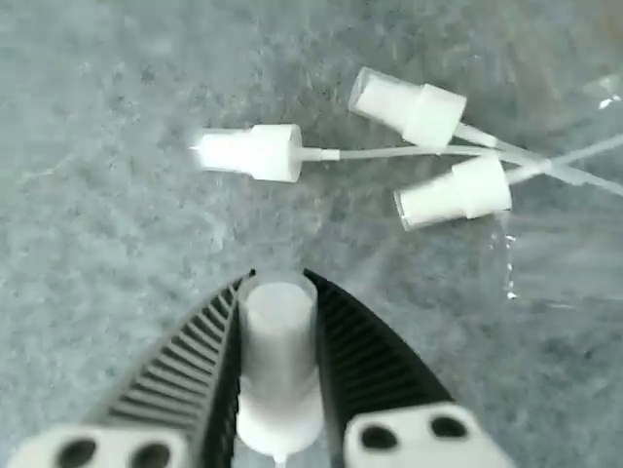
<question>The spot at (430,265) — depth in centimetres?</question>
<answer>18.0</answer>
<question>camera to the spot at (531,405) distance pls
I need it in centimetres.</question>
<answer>18.7</answer>
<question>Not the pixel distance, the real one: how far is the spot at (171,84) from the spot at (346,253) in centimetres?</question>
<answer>10.0</answer>
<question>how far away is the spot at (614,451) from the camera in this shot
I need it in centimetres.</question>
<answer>18.6</answer>
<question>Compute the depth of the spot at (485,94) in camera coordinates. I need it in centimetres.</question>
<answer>16.8</answer>
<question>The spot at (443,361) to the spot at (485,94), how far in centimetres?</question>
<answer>10.9</answer>
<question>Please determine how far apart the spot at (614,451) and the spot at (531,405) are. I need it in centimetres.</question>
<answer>4.2</answer>
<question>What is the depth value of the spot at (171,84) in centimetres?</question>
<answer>18.2</answer>
